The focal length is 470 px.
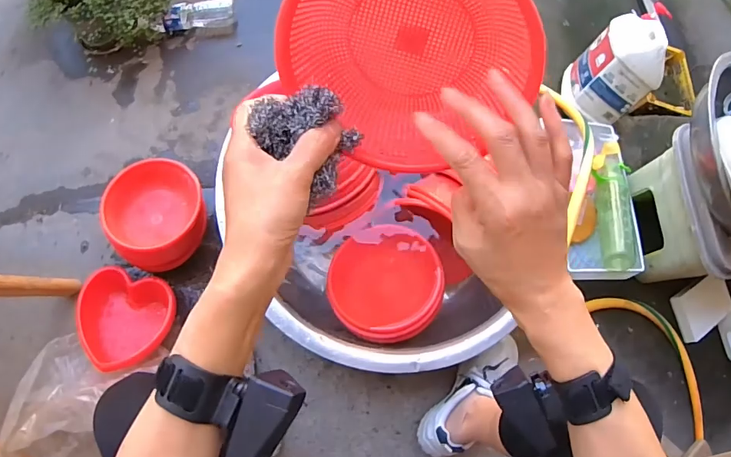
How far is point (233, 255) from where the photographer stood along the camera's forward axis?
0.279 m

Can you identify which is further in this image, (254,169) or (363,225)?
(363,225)

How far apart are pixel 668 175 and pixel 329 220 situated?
0.602 m

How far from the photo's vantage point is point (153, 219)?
74.8cm

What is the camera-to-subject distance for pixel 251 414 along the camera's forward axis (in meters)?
0.271

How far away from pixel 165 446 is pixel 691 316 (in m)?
1.006

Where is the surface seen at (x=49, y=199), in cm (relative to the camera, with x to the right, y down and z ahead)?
(-63.4, -7.2, 79.8)

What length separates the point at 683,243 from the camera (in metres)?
0.703

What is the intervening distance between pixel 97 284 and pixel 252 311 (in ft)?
1.869

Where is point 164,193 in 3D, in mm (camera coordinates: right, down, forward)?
(-346, -65, 762)

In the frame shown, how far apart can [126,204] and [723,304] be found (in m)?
1.235

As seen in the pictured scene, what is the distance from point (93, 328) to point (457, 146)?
68.5 cm

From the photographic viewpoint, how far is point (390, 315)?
0.811 metres

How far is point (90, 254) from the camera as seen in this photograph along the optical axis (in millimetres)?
792

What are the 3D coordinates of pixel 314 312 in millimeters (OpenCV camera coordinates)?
(-92, 150, 835)

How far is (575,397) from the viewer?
11.35 inches

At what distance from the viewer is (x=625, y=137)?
96.3cm

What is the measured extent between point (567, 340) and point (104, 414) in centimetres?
36.1

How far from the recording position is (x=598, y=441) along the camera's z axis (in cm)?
28.2
